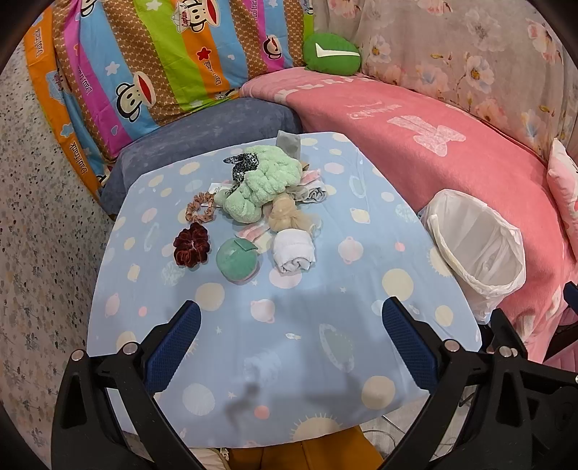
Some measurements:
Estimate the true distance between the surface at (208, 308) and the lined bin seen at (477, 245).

61.5 centimetres

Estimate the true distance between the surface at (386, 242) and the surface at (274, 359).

25.8 centimetres

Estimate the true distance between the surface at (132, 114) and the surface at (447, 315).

121.5 centimetres

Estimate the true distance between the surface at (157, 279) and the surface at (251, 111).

78.7 centimetres

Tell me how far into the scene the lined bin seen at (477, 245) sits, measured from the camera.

41.6 centimetres

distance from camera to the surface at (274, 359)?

25.5 centimetres

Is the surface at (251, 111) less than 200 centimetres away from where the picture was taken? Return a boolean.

true

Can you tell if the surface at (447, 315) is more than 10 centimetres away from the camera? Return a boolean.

true

